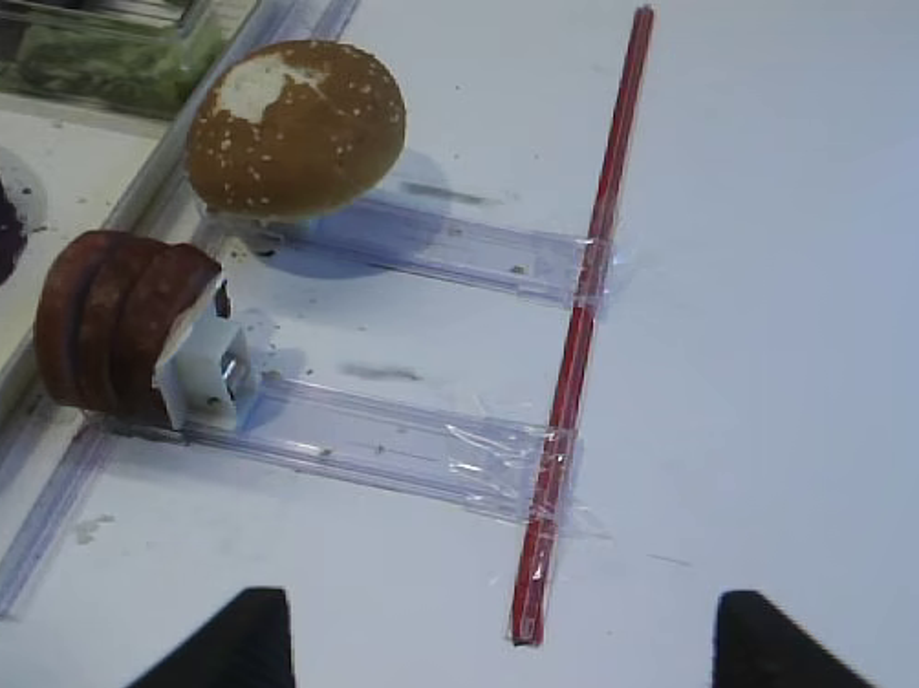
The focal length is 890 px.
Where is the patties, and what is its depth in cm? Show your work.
Location: (118, 330)
Endpoints: (96, 412), (142, 239)
Size in pixels = √((142 − 96)² + (412 − 239)²) = 179 px
True size ≈ 6.1 cm
Depth = focal length × true size / size in pixels = 890 × 6.1 / 179 = 30.3 cm
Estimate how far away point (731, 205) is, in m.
0.43
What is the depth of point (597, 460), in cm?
34.2
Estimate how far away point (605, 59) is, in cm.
49.4
